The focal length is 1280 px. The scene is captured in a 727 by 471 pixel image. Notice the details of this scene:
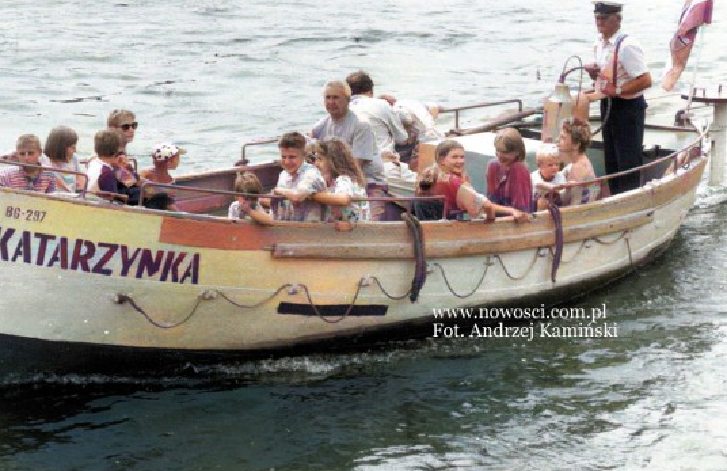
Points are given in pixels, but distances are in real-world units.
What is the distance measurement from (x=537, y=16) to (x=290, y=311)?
1741 cm

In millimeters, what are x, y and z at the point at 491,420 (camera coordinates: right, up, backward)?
(1013, -1459, -10165)

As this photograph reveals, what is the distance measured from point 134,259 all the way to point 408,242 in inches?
91.6

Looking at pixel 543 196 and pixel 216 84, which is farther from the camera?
pixel 216 84

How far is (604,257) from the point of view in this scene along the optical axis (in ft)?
41.1

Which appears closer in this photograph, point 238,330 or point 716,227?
point 238,330

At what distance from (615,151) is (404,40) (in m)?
11.7

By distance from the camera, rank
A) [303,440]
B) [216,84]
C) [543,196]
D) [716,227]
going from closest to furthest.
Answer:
[303,440]
[543,196]
[716,227]
[216,84]

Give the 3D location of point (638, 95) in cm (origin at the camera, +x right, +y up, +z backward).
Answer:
(269, 137, -1263)

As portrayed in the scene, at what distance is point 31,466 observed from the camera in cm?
915

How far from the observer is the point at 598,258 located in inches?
491

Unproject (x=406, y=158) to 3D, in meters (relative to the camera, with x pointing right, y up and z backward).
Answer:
(0.44, 0.79, -13.16)

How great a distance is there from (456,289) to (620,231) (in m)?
2.18

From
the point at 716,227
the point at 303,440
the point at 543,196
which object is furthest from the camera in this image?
the point at 716,227

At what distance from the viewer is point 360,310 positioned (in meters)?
10.7

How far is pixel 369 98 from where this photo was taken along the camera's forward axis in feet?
40.5

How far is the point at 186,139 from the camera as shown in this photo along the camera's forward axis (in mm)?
18306

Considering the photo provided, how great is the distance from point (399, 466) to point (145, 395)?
221cm

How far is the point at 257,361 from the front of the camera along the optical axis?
1054 centimetres

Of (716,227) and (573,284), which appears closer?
(573,284)

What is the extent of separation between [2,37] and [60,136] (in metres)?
13.2

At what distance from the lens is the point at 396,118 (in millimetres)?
12361

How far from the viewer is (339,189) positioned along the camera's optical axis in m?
10.2
